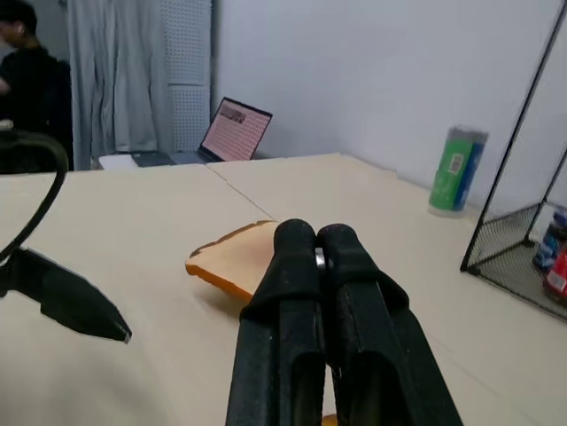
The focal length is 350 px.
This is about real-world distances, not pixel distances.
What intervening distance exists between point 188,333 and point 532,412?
0.26 meters

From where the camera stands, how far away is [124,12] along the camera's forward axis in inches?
45.80

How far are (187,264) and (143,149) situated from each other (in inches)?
44.92

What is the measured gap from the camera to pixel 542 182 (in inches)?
21.13

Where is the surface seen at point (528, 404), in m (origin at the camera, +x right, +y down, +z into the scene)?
(0.183, 0.140, 0.256)

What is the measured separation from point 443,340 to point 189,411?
0.22m

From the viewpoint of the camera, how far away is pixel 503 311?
35.7 cm

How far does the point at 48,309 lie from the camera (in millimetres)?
179

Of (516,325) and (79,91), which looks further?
(79,91)

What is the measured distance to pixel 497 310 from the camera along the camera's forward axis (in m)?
0.36

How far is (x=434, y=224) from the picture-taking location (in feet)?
1.78

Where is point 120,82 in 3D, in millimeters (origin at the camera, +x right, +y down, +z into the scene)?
(-550, -456, 1191)

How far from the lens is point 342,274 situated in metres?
0.07

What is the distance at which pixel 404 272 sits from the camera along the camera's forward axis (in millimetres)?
406

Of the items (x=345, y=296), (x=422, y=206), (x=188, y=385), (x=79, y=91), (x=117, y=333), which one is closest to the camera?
(x=345, y=296)

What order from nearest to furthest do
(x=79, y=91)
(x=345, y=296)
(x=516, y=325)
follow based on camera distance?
1. (x=345, y=296)
2. (x=516, y=325)
3. (x=79, y=91)

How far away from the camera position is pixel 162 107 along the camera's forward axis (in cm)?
132.2

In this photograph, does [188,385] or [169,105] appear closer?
[188,385]

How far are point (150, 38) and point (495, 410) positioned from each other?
55.24 inches

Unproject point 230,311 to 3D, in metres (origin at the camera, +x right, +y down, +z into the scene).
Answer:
(-0.044, 0.085, 0.310)

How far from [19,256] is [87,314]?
0.05m

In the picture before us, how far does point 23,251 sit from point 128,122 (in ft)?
3.89

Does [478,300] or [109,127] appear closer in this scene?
[478,300]
